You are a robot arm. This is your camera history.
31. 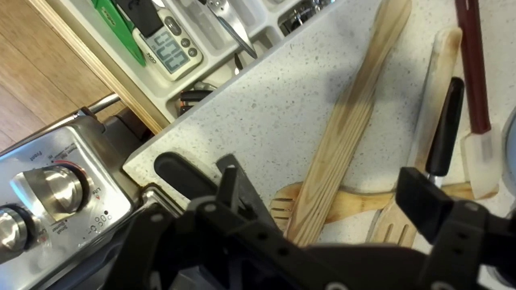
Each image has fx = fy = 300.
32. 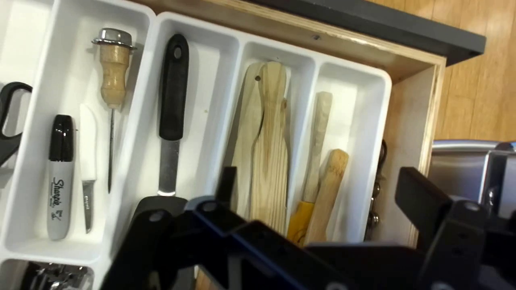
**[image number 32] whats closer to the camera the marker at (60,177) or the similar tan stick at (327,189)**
The marker.

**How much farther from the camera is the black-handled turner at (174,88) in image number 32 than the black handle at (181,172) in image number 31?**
5.1 cm.

